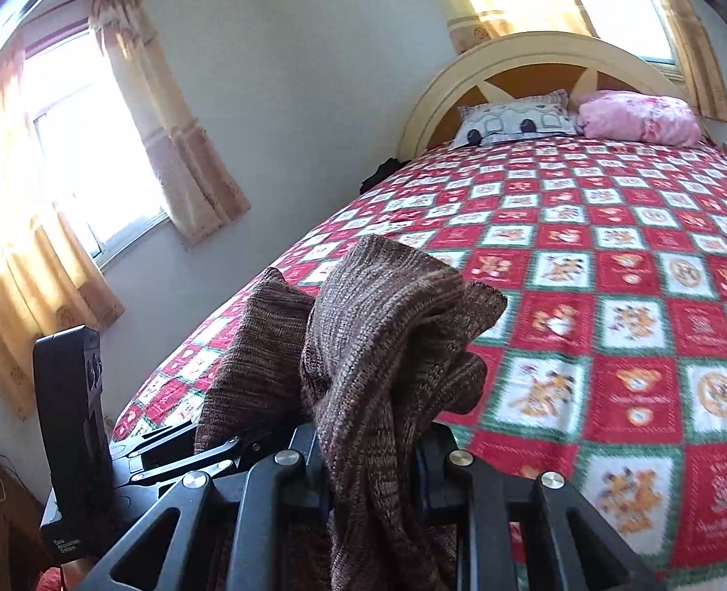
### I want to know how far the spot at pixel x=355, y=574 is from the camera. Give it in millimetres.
Roughly 65 millimetres.

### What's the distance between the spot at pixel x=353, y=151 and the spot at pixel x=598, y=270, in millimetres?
~2003 millimetres

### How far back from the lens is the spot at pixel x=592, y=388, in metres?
The spot at pixel x=592, y=388 sits about 0.200 metres away.

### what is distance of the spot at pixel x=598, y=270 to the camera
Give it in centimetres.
Its depth is about 30.7 centimetres.

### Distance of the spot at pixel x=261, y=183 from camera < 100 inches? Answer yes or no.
Yes.

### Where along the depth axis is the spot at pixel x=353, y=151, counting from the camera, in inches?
The spot at pixel x=353, y=151 sits about 79.2 inches away.

